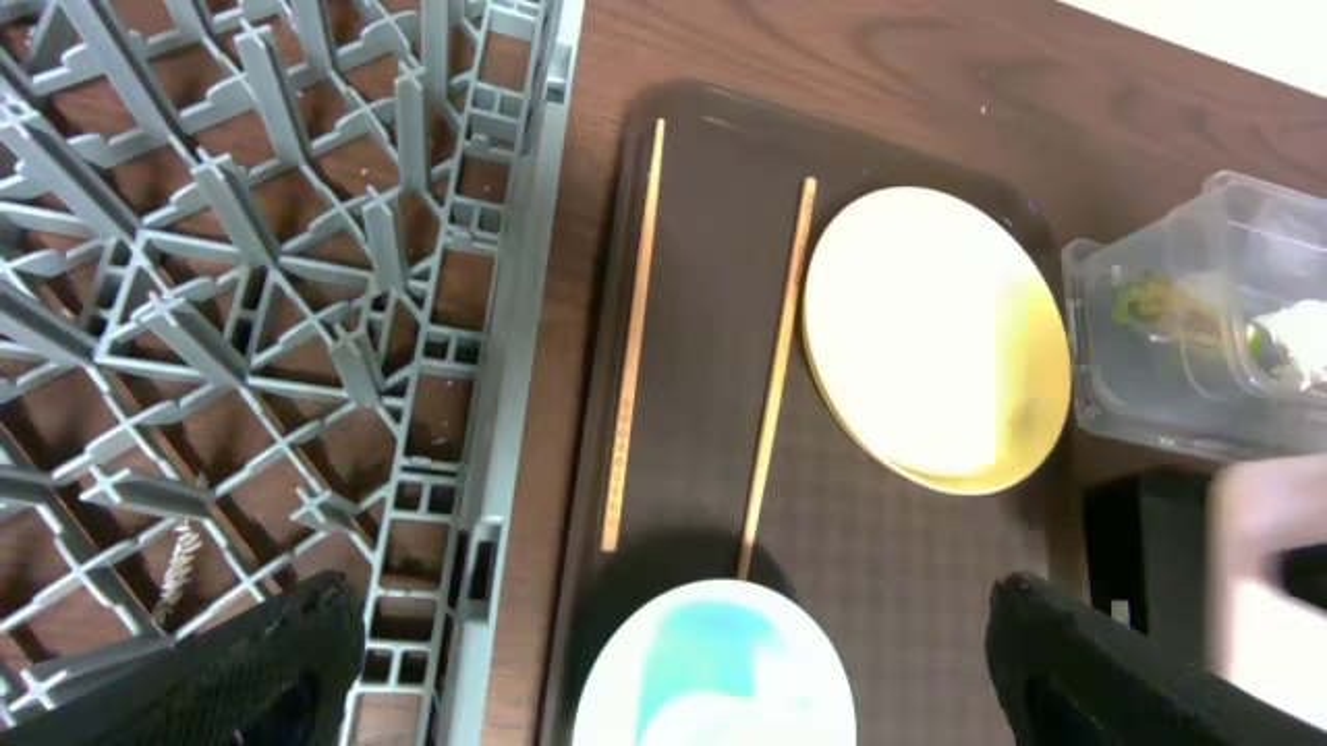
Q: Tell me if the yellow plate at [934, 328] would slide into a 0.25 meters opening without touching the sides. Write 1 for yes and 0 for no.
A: 1
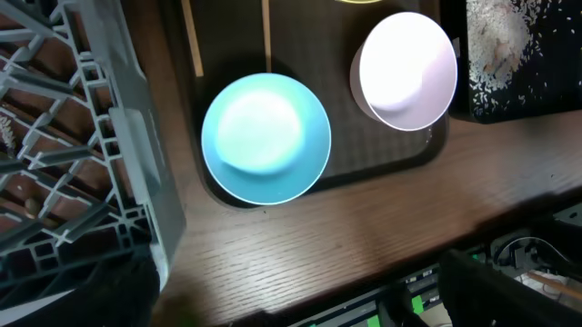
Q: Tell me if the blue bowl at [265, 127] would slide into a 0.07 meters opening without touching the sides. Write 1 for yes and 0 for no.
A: 0
